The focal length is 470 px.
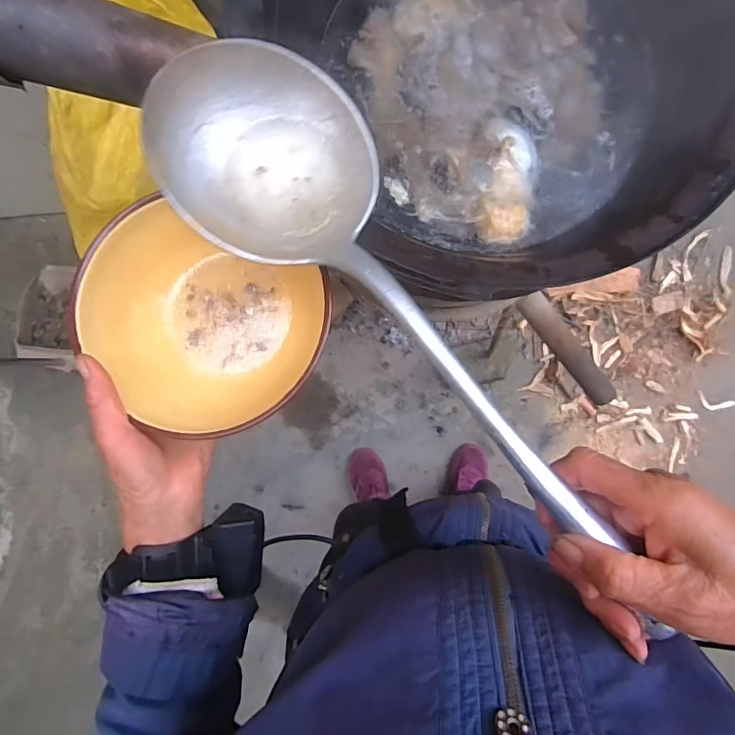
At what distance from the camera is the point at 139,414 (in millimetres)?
338

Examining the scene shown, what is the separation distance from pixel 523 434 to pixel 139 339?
1111 mm

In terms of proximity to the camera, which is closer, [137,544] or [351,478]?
[137,544]

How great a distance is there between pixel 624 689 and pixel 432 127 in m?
0.45

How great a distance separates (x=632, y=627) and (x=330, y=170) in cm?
29.0

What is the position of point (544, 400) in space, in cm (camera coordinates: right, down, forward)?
(47.2, 9.0, 124.0)

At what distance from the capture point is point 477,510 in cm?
39.7

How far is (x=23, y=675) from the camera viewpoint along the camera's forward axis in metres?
1.29

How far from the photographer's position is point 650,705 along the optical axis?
0.621 feet

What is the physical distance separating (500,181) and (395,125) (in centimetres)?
11.5

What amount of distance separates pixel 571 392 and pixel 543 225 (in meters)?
0.87

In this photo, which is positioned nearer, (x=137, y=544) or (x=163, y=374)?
(x=137, y=544)

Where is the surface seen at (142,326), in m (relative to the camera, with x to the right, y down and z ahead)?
(-0.174, -0.031, 0.371)

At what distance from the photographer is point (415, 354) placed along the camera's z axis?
47.96 inches

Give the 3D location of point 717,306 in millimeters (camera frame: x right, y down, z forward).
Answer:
(928, -161, 1222)

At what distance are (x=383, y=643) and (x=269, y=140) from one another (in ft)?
0.95

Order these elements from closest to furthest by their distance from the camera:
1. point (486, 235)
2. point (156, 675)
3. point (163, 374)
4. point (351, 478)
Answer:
point (156, 675) → point (163, 374) → point (486, 235) → point (351, 478)

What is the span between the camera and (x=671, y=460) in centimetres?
117.9

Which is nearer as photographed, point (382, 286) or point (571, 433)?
point (382, 286)

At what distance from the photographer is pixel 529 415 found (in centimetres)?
126.4

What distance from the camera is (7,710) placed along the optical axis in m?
1.28

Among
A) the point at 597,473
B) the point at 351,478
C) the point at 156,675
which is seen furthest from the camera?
the point at 351,478

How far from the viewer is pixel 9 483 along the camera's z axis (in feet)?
4.18
